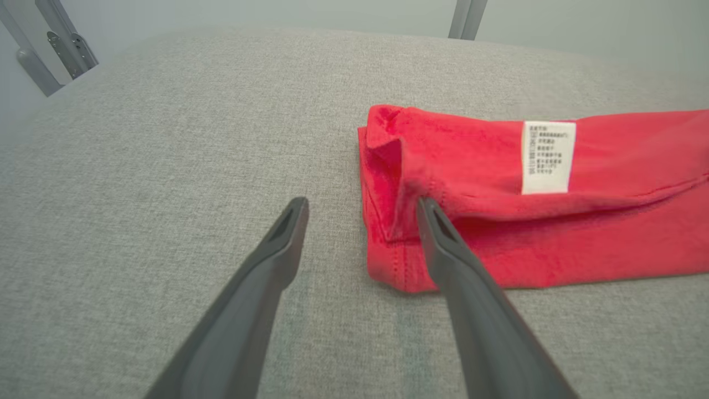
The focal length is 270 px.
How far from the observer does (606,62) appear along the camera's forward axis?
330 mm

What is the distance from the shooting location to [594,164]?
16.3cm

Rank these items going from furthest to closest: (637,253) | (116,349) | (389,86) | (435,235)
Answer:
(389,86)
(637,253)
(116,349)
(435,235)

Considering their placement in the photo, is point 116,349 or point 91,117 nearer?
point 116,349

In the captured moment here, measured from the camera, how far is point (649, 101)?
256 millimetres

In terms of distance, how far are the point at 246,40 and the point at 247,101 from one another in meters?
0.151

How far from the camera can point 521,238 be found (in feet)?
0.454

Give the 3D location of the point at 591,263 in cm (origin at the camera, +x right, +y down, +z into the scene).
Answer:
(12.0, 3.9, 13.4)

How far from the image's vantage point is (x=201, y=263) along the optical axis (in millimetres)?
134

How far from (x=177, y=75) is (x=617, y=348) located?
14.70 inches

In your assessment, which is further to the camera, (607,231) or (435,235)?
(607,231)

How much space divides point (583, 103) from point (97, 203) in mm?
381

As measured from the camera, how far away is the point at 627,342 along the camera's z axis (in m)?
0.119

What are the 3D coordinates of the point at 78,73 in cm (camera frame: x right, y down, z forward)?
(-78.0, -32.1, 71.0)

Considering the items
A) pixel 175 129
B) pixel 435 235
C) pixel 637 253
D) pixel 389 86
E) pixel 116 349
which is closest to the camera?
pixel 435 235

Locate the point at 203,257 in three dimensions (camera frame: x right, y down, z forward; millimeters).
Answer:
(-78, 36, 135)

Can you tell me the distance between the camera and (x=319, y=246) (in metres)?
0.142

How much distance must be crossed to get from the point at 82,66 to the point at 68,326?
37.33 inches

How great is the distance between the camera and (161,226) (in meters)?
0.145

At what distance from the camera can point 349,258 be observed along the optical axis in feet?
0.454

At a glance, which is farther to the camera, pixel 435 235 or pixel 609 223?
pixel 609 223

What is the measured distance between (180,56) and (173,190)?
21.0 centimetres

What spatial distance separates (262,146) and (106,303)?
119mm
